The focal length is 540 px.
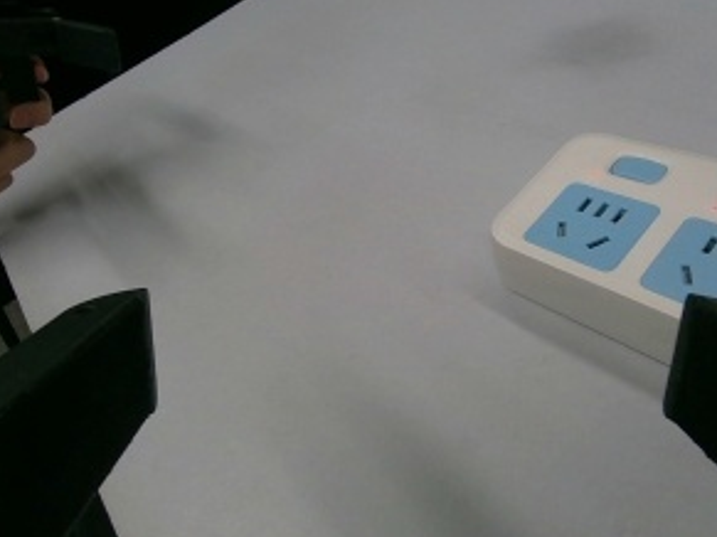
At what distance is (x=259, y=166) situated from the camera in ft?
1.117

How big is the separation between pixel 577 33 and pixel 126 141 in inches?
13.53

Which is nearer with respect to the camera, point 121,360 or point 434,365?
point 121,360

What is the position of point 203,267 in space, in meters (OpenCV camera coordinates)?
(-0.085, -0.001, 0.292)

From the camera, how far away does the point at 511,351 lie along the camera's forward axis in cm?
19.9

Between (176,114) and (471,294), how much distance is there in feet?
1.060

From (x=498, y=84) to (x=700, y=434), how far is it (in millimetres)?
266

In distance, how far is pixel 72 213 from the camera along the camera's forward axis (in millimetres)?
384

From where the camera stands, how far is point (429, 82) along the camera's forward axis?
0.339 metres

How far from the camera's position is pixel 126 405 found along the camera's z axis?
0.262 feet

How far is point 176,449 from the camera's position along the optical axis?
219 millimetres

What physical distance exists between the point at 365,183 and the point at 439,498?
0.172 m

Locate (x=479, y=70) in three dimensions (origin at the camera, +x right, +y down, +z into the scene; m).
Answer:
(0.075, -0.123, 0.331)

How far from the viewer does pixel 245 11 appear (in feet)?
1.820

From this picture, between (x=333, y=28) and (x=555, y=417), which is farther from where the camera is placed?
(x=333, y=28)

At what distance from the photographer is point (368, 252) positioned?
0.843 ft

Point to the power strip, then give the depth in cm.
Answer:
[696, 259], 16.5 cm

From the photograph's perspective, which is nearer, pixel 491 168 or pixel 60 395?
pixel 60 395
